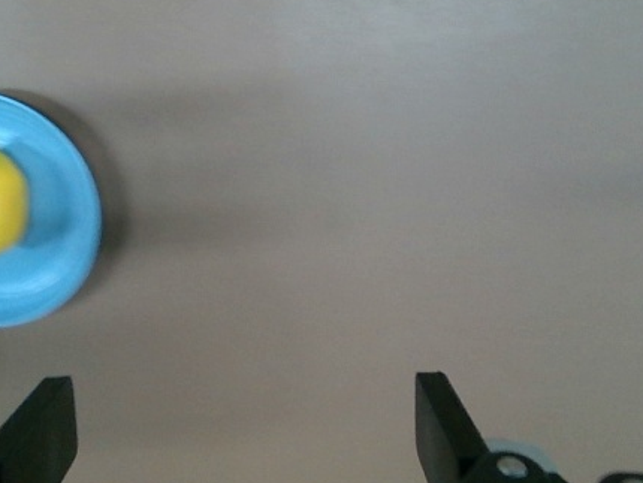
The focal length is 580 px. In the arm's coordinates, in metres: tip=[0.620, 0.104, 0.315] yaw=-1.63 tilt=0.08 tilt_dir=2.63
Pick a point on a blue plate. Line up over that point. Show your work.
Blue plate: at (48, 257)
Where the gripper would land: (281, 170)
Gap right in the image ≈ -0.196 m
Gap up in the image ≈ -0.071 m
Image right, in the arm's axes = (cos(yaw), sin(yaw)) = (cos(-1.63), sin(-1.63)) = (-0.059, -0.998)
Image up, in the arm's axes = (-sin(yaw), cos(yaw)) = (0.998, -0.059)
Move = gap right × image right + gap up × image up = -0.196 × (-0.059, -0.998) + (-0.071) × (0.998, -0.059) = (-0.059, 0.200) m
Target = tip + move = (0.620, 0.104) + (-0.059, 0.200) = (0.561, 0.304) m
Length of the move = √((-0.059)² + 0.200²) = 0.209 m
Already lined up (within 0.02 m)? 0.209 ≥ 0.02, so no
